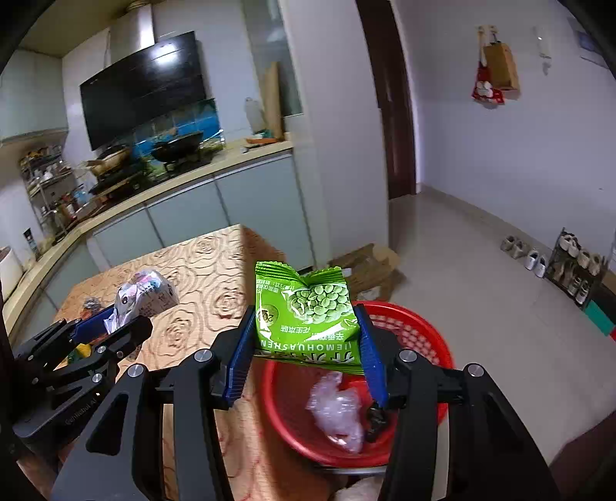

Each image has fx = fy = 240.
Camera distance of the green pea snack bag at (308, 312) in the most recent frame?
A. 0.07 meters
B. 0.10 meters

B. 0.10 meters

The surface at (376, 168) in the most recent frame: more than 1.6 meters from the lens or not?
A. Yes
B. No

B. No

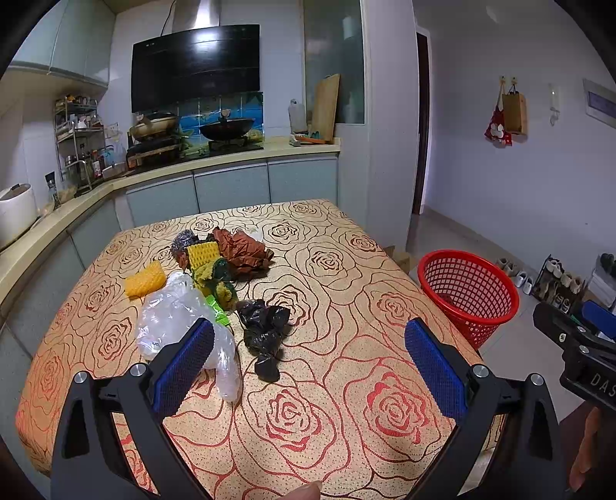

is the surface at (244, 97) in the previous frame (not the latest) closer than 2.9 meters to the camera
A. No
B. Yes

B. Yes

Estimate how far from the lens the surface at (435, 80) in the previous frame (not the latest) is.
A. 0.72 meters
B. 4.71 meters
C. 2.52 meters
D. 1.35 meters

D. 1.35 meters

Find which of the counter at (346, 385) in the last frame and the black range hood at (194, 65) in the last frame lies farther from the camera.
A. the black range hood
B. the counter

A. the black range hood

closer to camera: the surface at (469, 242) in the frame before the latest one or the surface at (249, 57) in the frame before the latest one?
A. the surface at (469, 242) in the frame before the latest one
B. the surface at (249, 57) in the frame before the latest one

B. the surface at (249, 57) in the frame before the latest one

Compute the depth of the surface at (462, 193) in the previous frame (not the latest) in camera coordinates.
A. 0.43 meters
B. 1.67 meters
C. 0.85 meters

B. 1.67 meters

